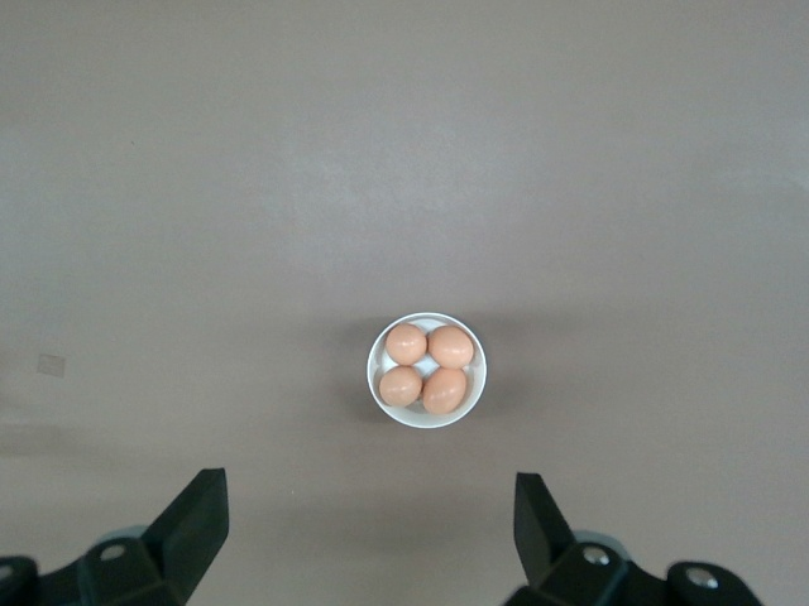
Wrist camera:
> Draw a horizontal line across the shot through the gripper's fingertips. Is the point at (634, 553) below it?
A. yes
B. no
A
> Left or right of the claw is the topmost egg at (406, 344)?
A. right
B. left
A
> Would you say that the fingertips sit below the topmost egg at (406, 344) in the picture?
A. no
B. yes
B
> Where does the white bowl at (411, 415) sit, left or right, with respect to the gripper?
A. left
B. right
B
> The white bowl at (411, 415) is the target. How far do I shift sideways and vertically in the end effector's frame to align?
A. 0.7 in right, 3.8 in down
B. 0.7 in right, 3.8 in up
A
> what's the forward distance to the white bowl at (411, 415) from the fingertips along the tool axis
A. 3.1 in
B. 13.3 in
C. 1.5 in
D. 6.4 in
B
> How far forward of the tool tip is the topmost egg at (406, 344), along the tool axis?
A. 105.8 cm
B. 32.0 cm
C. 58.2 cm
B
